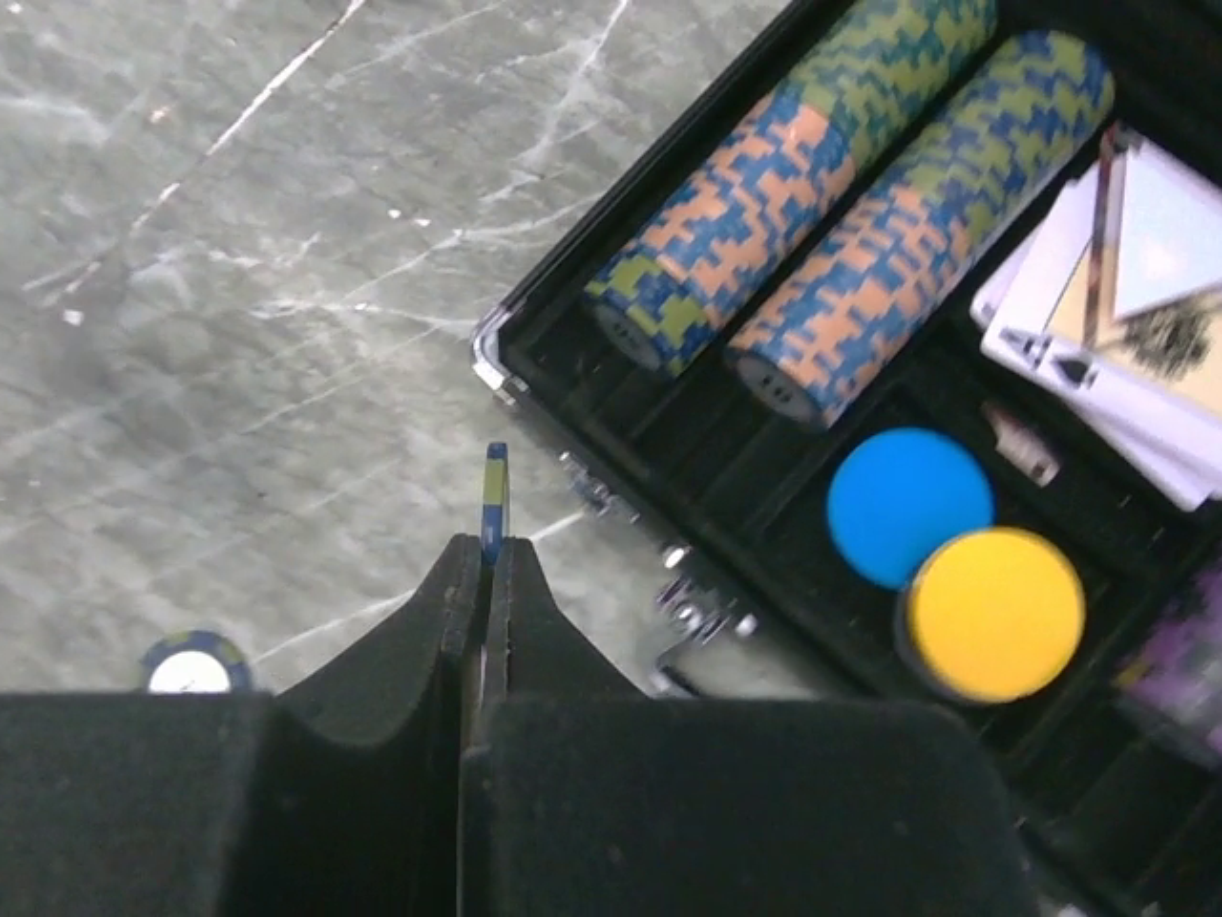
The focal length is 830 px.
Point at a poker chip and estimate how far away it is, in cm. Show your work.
Location: (195, 663)
Edges: (142, 661), (245, 661)
Apparent size = 245 - 142 = 103 px
Actual size ≈ 3.5 cm
Distance = focal length × actual size / apparent size = 830 × 3.5 / 103 = 28.2 cm
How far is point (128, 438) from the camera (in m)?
0.29
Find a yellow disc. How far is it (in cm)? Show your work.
Location: (993, 593)
Edges: (935, 675), (1059, 551)
Apparent size = √((1059 - 935)² + (675 - 551)²) = 175 px
Actual size ≈ 5.2 cm
Distance = focal length × actual size / apparent size = 830 × 5.2 / 175 = 24.7 cm
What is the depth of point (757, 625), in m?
0.23
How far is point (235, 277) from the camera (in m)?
0.29
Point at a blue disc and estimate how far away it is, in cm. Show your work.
Location: (909, 491)
Edges: (837, 546), (969, 454)
Apparent size = √((969 - 837)² + (546 - 454)²) = 161 px
Actual size ≈ 5.1 cm
Distance = focal length × actual size / apparent size = 830 × 5.1 / 161 = 26.3 cm
